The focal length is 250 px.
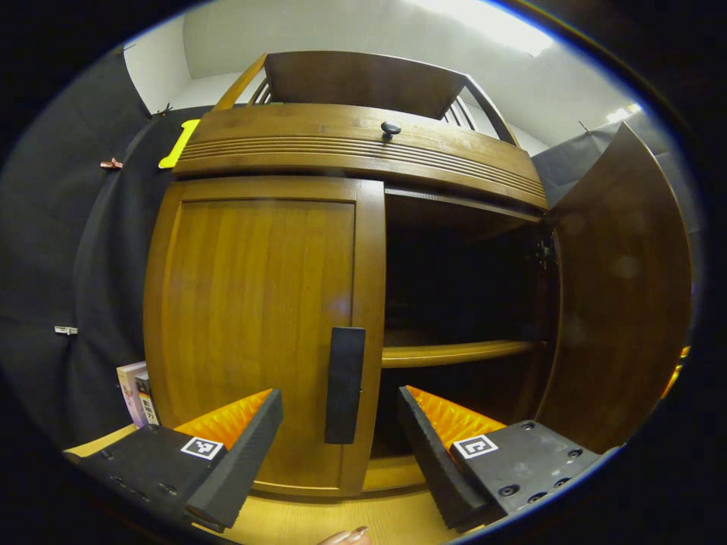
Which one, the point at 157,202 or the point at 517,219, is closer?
the point at 517,219

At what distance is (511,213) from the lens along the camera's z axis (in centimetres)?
31.1

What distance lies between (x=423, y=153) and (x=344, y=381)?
0.321 metres

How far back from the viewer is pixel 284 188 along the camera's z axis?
0.812ft

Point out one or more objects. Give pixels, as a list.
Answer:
- ceiling light (485, 20)

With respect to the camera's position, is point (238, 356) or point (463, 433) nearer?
point (463, 433)

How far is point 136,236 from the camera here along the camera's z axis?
539 millimetres

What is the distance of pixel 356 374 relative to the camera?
0.199 meters

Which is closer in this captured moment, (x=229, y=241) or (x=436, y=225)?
(x=229, y=241)

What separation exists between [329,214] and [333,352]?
162mm

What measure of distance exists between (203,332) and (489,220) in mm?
440

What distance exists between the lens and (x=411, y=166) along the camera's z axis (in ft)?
0.903

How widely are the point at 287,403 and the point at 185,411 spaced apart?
13.8cm

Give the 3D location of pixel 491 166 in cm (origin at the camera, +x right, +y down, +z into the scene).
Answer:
(20.0, -18.2, 30.2)

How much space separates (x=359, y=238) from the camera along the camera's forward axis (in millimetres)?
255

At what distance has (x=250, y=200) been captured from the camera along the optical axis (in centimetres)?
24.2

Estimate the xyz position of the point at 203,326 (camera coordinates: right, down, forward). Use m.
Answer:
(-0.172, 0.067, 0.214)

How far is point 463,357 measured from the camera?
0.893ft
